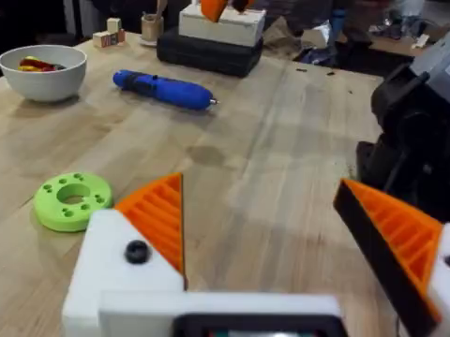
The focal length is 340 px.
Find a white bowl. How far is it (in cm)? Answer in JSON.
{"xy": [48, 86], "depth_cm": 57.4}
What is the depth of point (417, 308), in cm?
15.2
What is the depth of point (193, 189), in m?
0.450
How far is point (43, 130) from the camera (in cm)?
54.9
